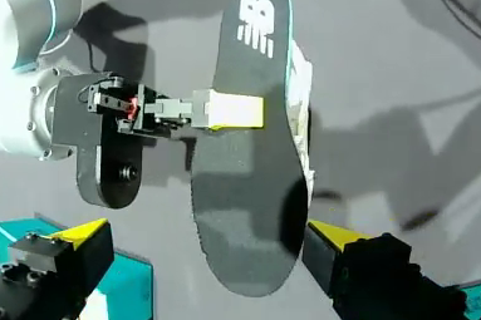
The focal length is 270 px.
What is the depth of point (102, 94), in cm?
15.6
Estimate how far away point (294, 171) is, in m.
0.18
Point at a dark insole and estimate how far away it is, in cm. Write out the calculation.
Position in the image: (249, 186)
Edges: (197, 138), (291, 138)
Apparent size = 291 - 197 = 94 px
True size ≈ 7.1 cm
Distance = focal length · true size / apparent size = 270 · 7.1 / 94 = 20.4 cm
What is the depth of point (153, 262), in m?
0.44
